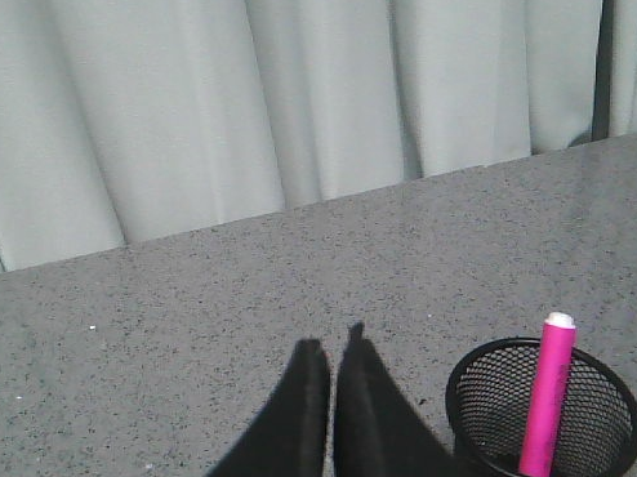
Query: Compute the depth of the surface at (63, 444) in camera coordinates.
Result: around 16.9 inches
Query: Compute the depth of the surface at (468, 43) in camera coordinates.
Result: around 23.8 inches
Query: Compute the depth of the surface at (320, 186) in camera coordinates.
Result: around 25.9 inches
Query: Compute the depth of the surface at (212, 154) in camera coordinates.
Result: around 22.8 inches
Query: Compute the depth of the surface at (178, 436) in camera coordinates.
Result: around 16.9 inches
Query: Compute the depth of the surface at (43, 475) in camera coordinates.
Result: around 16.3 inches
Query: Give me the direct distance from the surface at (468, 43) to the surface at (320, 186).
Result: around 8.0 inches
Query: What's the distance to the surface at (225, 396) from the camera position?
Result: around 17.8 inches
